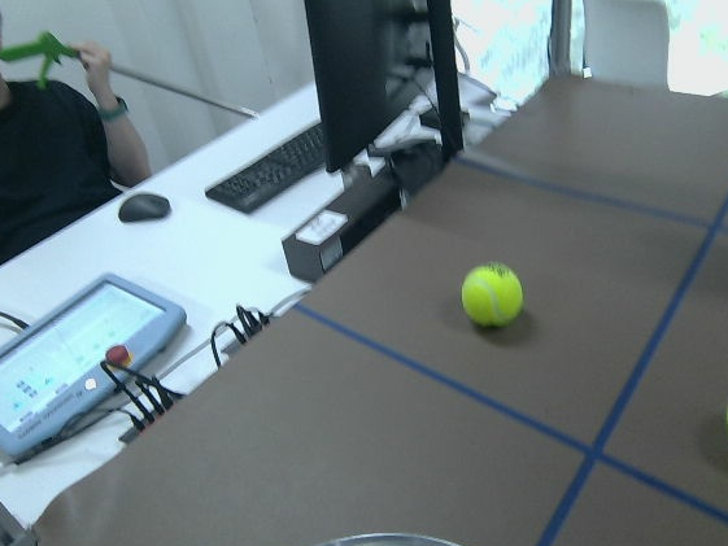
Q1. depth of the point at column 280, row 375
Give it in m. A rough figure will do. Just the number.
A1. 0.69

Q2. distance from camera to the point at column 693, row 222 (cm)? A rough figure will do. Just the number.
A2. 80

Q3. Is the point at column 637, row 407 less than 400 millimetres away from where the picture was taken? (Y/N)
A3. N

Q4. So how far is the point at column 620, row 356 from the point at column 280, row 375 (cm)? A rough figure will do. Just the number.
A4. 37

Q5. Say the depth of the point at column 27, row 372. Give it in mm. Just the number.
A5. 869

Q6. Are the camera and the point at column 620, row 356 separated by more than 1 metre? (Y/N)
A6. N

